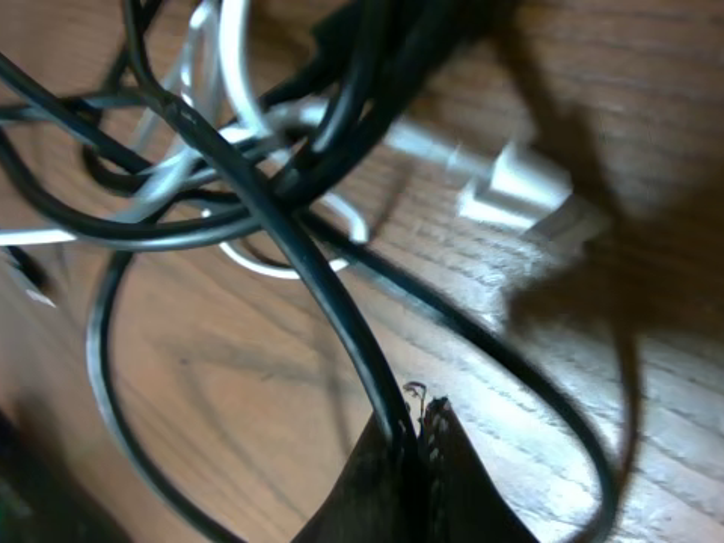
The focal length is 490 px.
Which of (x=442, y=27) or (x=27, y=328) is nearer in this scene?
(x=442, y=27)

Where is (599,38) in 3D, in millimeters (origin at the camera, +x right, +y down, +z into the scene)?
(43, -42, 84)

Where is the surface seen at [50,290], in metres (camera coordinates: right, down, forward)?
(-0.158, 0.010, 0.262)

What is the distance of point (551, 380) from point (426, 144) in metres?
0.061

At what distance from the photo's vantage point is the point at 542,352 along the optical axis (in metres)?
0.108

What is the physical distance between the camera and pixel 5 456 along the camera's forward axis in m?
0.360

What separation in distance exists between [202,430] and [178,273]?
0.069m

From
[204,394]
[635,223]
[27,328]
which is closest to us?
[635,223]

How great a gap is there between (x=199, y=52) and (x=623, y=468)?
0.510 ft

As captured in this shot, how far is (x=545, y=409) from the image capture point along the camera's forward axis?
0.365 feet

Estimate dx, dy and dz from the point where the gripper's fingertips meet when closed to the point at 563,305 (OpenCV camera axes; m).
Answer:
(0.036, -0.027, 0.007)

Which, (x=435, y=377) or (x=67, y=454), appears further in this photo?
(x=67, y=454)

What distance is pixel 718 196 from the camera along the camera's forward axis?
80mm

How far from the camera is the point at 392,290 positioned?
128 millimetres

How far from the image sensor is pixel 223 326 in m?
0.178

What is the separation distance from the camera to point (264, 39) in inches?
5.17

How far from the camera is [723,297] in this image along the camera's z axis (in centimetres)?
8.3

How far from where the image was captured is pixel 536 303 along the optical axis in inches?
4.15

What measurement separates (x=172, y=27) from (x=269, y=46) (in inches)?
1.62

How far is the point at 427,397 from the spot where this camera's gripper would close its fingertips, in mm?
38

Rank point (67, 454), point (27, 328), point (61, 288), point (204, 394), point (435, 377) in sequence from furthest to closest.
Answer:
point (67, 454) > point (27, 328) > point (61, 288) > point (204, 394) > point (435, 377)

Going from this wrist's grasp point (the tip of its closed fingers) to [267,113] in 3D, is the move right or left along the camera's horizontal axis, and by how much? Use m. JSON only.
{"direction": "left", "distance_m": 0.031}

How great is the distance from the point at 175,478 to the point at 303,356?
0.127 m

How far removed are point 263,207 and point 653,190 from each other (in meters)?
0.071

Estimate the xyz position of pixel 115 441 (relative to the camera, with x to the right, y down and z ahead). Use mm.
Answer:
(-127, 88, 264)

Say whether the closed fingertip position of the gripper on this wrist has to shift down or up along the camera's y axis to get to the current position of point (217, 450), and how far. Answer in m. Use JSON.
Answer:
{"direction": "down", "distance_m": 0.039}

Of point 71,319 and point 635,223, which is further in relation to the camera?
point 71,319
